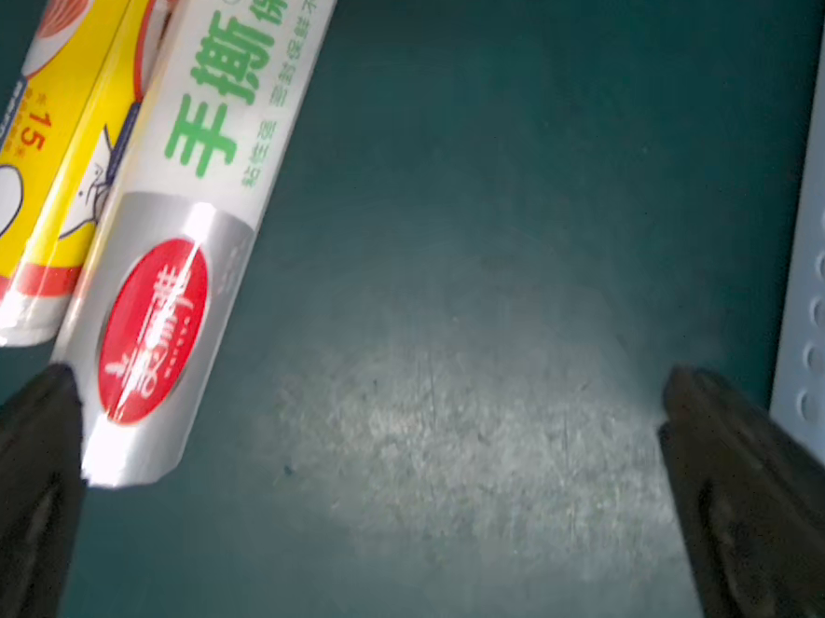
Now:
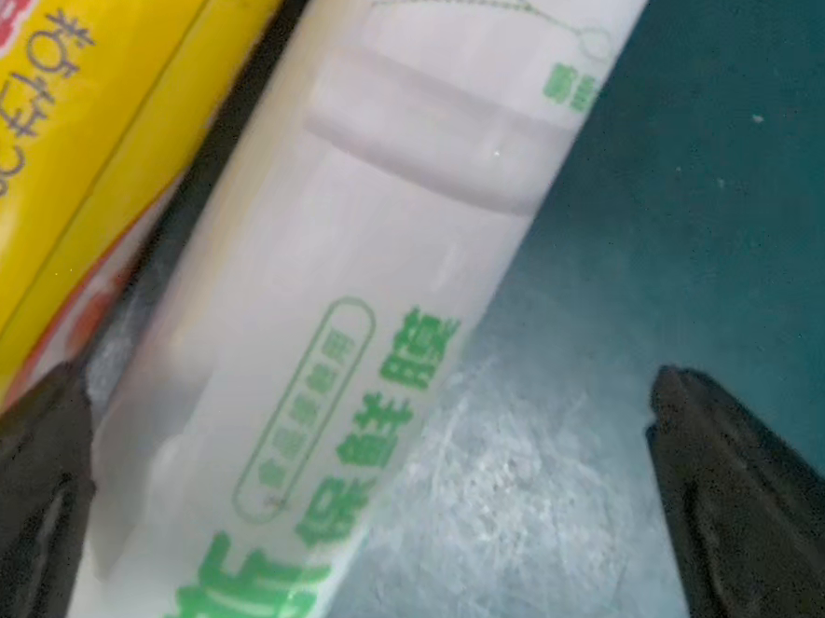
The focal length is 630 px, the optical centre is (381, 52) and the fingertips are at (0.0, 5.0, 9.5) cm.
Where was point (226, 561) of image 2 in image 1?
[220, 23]
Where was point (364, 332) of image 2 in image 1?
out of view
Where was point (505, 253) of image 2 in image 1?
out of view
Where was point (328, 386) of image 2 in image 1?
out of view
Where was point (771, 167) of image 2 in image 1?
out of view
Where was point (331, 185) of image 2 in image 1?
out of view
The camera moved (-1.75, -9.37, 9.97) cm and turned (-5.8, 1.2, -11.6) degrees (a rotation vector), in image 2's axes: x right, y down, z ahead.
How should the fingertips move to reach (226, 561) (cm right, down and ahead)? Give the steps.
In image 1: (220, 23)
Lens distortion: small
Corrected for the turn = (220, 23) rotated by (5.8, -1.2, 11.6) degrees = (220, -75)
Shift in y = -75 - 561 = -636 px
Pixels from centre = -75 - 52 = -127 px
Depth = (focal length × move down - pixels from centre × move ahead) / shift = (630 × (-9.37) - (-127) × 9.97) / (-636) = (-5903.1 - (-1266.19)) / (-636) = -4636.91 / (-636) = 7.3 cm
Right of the camera ≈ -1.8 cm
Down from the camera ≈ 5.5 cm
Offset = (right, down, depth) - fingertips = (-1.8, 5.5, 7.3) - (0.0, 5.0, 9.5) = (-1.8, 0.5, -2.2) cm
Would closing now pinch that exact spot? yes
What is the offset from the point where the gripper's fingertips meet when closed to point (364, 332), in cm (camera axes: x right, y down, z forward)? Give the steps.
In image 1: out of view, so can't triangulate
Estimated depth ≈ 8.2 cm
Right of the camera ≈ -0.2 cm
Down from the camera ≈ 3.4 cm
Offset = (right, down, depth) - fingertips = (-0.2, 3.4, 8.2) - (0.0, 5.0, 9.5) = (-0.2, -1.6, -1.3) cm
Would closing now pinch that exact spot? no
